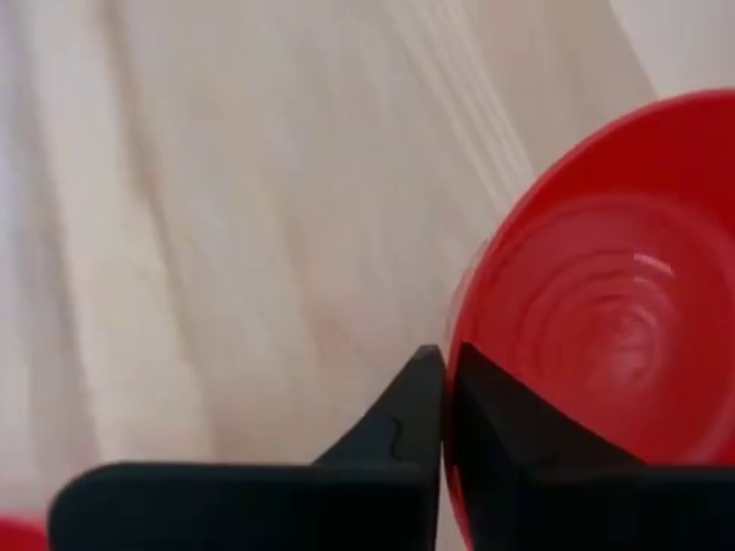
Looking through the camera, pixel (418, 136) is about 18.1 centimeters away.
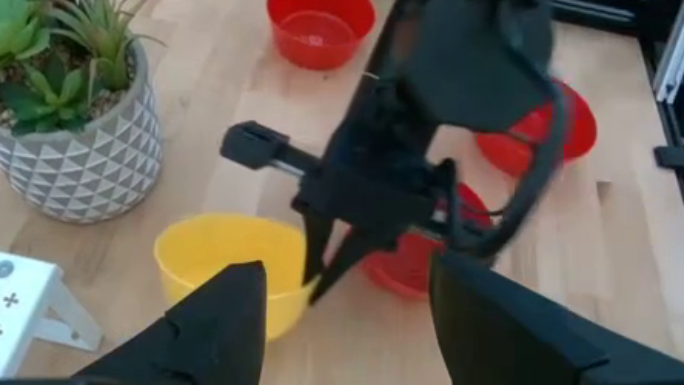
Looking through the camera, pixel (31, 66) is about 30.3 centimeters away.
